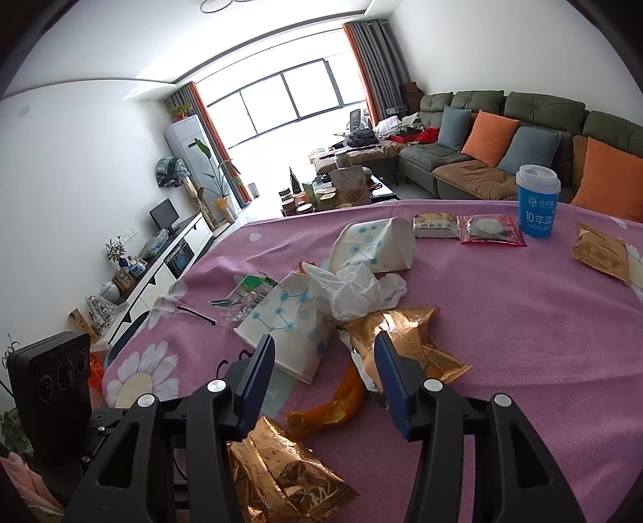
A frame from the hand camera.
Say the depth of the surface at (159, 144). No need to be exact.
The depth is 2.4 meters.
Between the surface at (172, 141) and the surface at (322, 369), which is nearer the lens?
Closer: the surface at (322, 369)
What distance is the surface at (456, 139) from the camera at? No need to be exact.
It's 1.5 meters away.
Estimate the camera's range to the surface at (271, 156). No need to be exact.
The surface at (271, 156) sits about 4.3 meters away.
The surface at (162, 306) — depth? No need to be exact.
It's roughly 0.3 meters from the lens.
